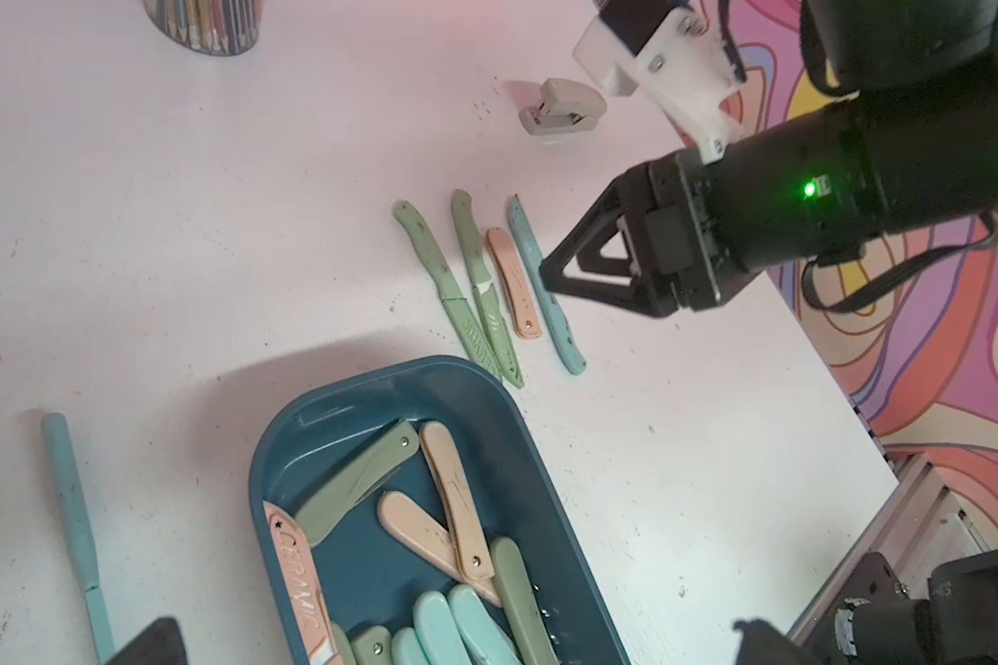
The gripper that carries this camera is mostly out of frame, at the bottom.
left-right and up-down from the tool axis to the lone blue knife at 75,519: left 179 mm / down 101 mm
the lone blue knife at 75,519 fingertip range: 245 mm
